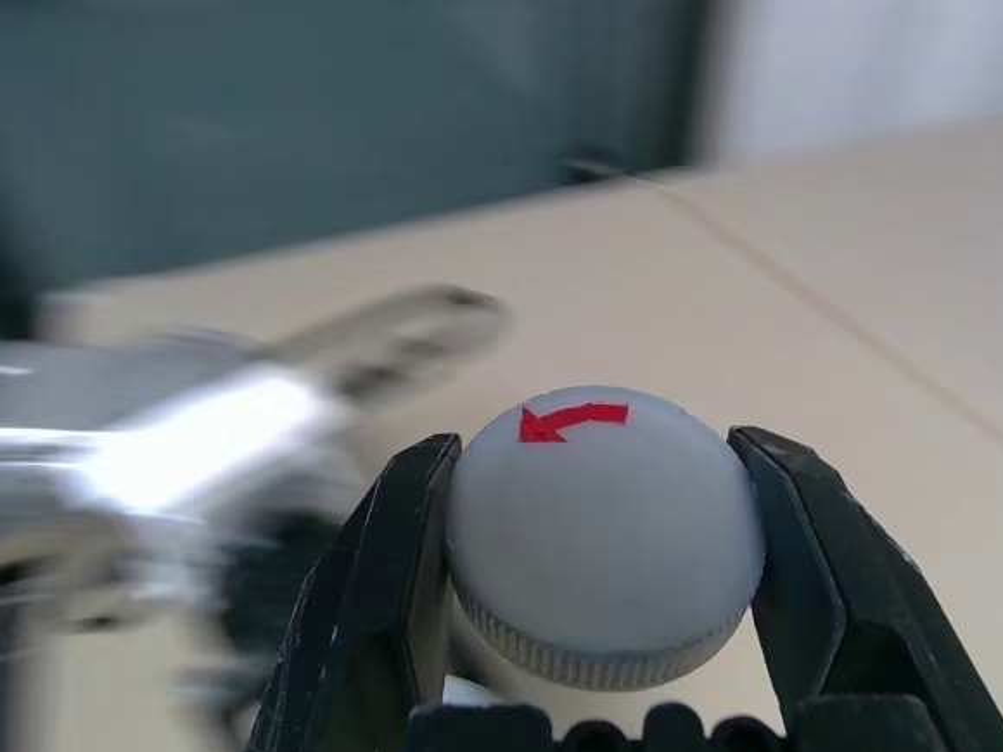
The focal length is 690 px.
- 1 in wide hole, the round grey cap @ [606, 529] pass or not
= Nope.
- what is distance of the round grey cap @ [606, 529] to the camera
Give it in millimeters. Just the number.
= 106
